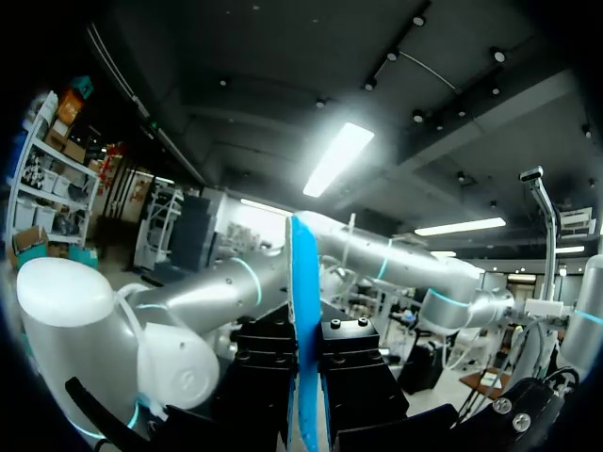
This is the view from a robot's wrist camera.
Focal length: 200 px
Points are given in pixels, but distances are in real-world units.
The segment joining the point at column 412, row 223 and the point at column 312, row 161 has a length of 2.9 metres.
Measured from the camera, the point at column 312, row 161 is 3.3 metres away.
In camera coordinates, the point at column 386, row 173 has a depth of 2.7 metres.
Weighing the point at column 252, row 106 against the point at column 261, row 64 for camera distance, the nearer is the point at column 261, row 64.
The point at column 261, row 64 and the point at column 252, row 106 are 0.8 metres apart.
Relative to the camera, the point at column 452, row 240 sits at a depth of 4.3 metres.
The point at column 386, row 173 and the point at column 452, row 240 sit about 3.4 metres from each other.
